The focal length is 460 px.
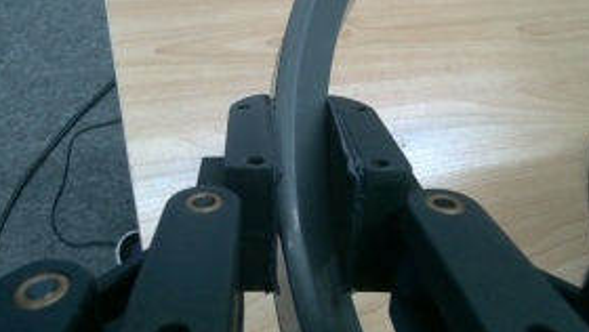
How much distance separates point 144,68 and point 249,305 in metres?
0.161

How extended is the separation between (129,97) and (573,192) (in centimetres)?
32.3

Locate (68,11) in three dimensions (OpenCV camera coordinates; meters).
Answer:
(-0.483, -0.330, 0.934)

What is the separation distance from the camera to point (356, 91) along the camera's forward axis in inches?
12.75

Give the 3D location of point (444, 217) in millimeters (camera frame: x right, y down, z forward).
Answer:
(24, 8, 75)

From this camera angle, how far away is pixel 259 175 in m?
0.081

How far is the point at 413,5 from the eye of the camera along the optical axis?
36.2 cm

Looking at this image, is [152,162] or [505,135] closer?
[152,162]

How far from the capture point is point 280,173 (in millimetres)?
93

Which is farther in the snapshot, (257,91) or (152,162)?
(257,91)

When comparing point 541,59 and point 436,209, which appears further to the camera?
point 541,59

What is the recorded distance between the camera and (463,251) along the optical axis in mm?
67

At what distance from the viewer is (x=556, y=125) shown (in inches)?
14.31

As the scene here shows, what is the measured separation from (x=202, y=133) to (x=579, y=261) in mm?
276

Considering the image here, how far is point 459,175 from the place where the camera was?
12.83 inches

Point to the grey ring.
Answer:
[303, 158]

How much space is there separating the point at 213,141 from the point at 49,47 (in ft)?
2.625

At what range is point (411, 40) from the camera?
350 millimetres
